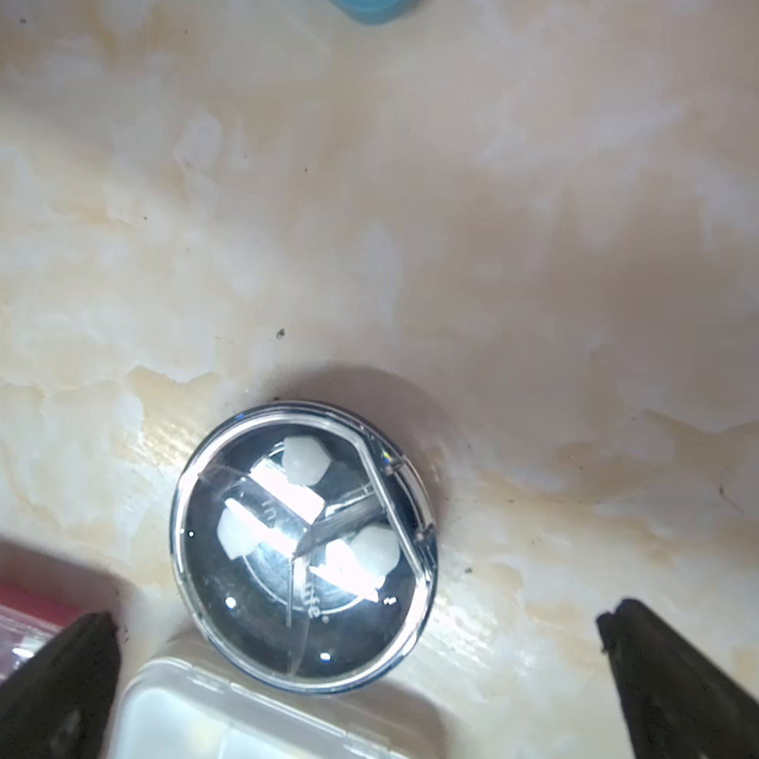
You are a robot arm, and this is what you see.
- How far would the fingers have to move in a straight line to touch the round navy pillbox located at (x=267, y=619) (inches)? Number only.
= 2.5
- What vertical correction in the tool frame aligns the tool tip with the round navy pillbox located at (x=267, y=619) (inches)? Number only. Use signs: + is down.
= 1.7
